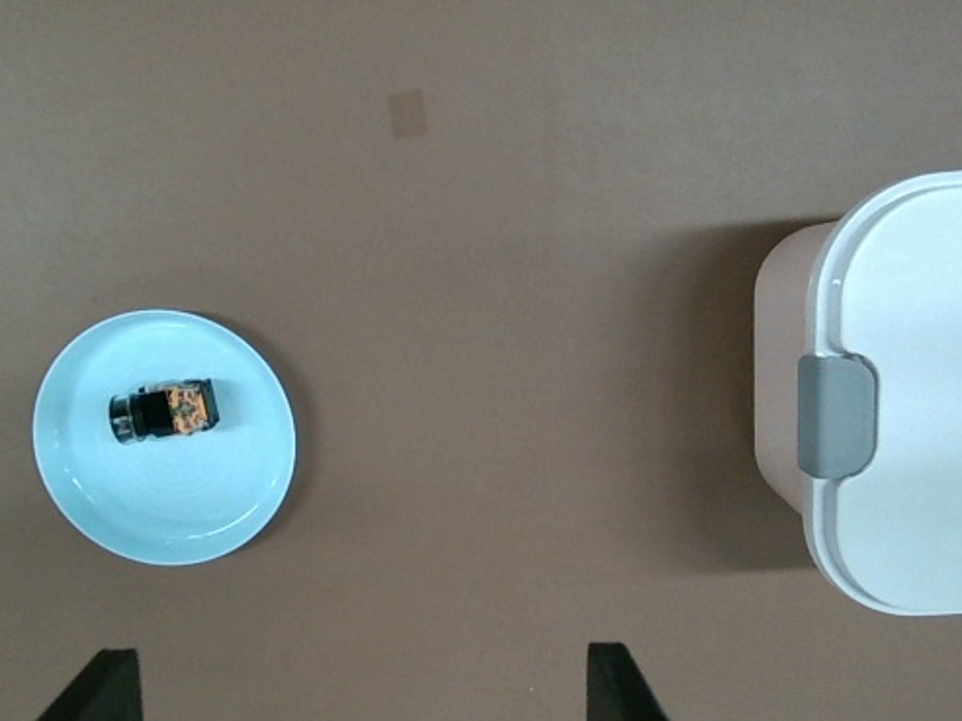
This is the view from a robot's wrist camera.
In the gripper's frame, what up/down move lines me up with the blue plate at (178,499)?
Down by 6.3 centimeters.
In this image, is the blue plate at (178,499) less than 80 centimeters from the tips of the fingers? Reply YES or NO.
YES.
